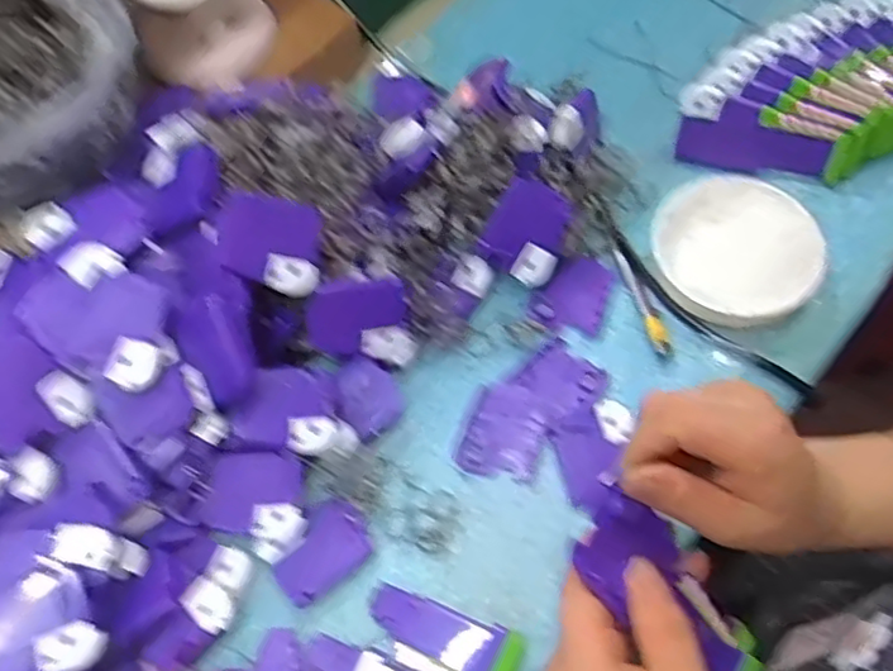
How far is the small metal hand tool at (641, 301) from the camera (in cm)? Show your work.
Opposite edges: (617, 248), (666, 358)
True size across the line of sight ≈ 8.2 cm
Size in the image = √((666 − 617)² + (358 − 248)²) = 120 px
Focal length ≈ 730 px
Distance from the camera = focal length × true size ÷ size in the image = 730 × 8.2 ÷ 120 = 49.9 cm
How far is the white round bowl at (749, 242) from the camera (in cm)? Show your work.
Opposite edges: (650, 251), (826, 251)
True size across the line of sight ≈ 12.2 cm
Size in the image = 826 − 650 = 176 px
Distance from the camera = focal length × true size ÷ size in the image = 730 × 12.2 ÷ 176 = 50.6 cm
